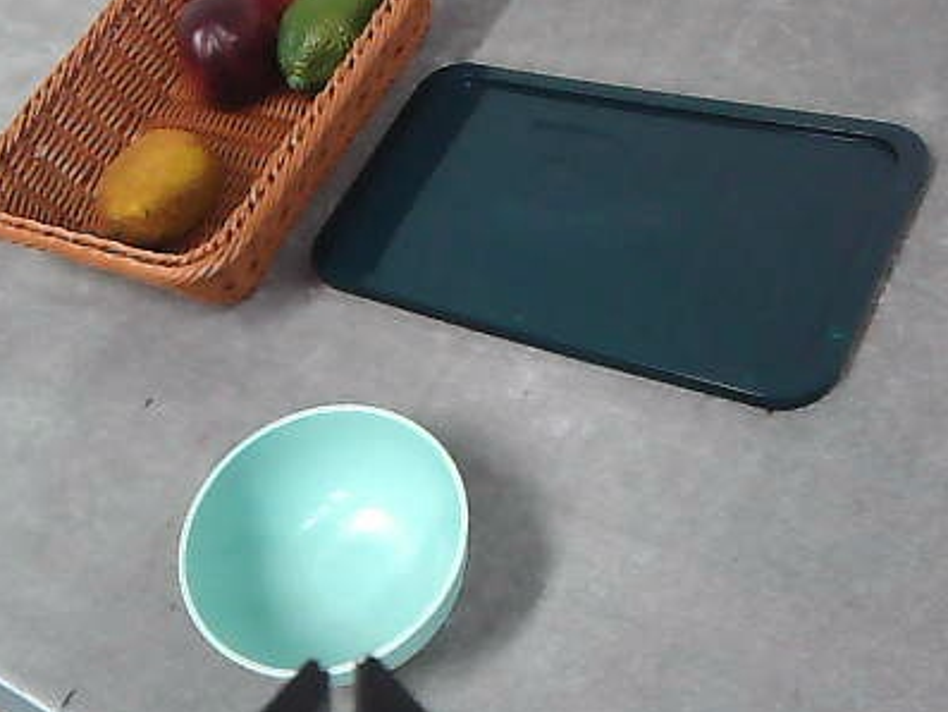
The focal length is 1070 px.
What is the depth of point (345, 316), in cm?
55.2
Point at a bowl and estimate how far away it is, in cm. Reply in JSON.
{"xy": [323, 536], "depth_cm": 47.7}
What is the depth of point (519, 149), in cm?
57.2
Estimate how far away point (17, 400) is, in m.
0.588
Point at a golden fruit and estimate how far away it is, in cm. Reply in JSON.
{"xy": [158, 185], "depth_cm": 56.7}
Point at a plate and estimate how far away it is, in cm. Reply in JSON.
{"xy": [629, 228], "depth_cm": 52.3}
